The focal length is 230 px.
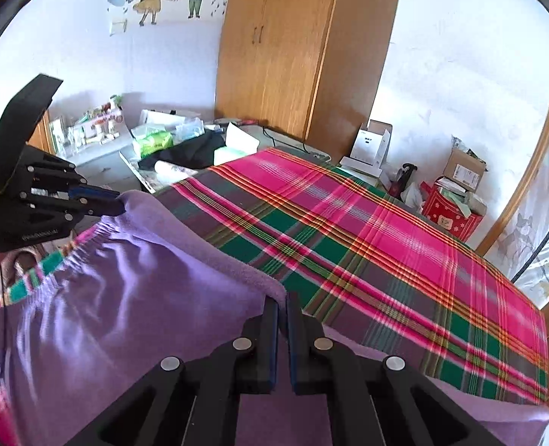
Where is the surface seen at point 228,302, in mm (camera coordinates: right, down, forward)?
(-41, 69, 194)

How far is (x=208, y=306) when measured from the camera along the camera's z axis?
191mm

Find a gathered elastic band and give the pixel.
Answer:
(92, 238)

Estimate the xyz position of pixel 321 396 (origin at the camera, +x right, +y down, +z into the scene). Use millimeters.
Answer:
(37, 140, 146)

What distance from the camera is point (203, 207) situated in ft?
1.02

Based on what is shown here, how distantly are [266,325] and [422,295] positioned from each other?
0.24 m

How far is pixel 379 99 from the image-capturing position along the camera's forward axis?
3.690 feet

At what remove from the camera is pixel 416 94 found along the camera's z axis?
3.077ft

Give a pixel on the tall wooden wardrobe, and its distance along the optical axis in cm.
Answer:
(285,59), 84.7 cm

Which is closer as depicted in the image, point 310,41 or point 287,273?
point 287,273

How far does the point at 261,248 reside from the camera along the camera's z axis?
26.8 centimetres

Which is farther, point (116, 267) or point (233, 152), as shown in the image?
point (233, 152)

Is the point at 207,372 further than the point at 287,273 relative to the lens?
No

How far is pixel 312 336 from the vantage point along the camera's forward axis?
8.4 cm

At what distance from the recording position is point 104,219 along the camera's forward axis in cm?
24.4

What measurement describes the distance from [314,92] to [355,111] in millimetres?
384

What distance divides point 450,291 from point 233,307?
0.29 metres

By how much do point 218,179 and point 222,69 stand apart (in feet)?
4.08

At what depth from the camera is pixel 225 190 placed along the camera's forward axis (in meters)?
0.35
